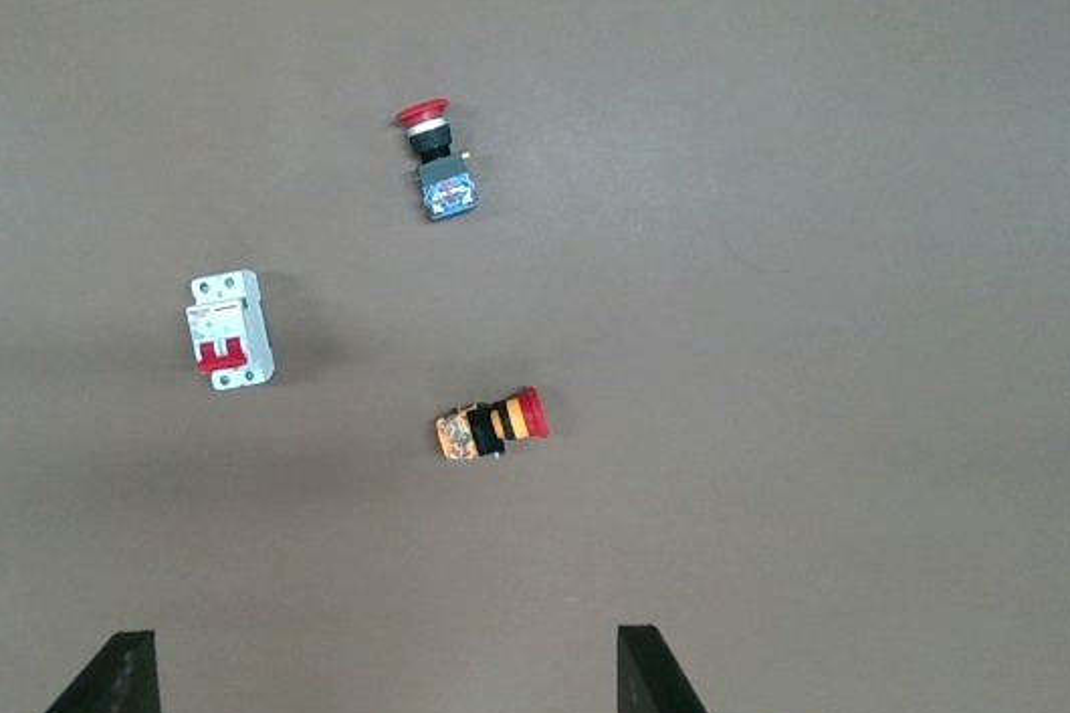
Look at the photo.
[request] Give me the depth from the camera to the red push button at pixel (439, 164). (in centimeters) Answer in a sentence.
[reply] The red push button at pixel (439, 164) sits 52.7 centimeters from the camera.
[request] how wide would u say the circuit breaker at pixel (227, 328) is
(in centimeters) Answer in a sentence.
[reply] The true width of the circuit breaker at pixel (227, 328) is 5.4 centimeters.
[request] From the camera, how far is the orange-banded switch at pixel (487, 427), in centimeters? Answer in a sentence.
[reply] The camera sees the orange-banded switch at pixel (487, 427) at a depth of 55.6 centimeters.
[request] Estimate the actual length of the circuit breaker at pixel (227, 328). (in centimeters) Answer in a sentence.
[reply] The physical length of the circuit breaker at pixel (227, 328) comes to roughly 7.6 centimeters.
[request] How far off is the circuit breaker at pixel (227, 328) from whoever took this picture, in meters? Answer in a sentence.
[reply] The distance from the camera to the circuit breaker at pixel (227, 328) is 0.505 meters.
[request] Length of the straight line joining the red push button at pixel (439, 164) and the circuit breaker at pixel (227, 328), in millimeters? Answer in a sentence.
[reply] The red push button at pixel (439, 164) and the circuit breaker at pixel (227, 328) sit about 178 millimeters from each other.
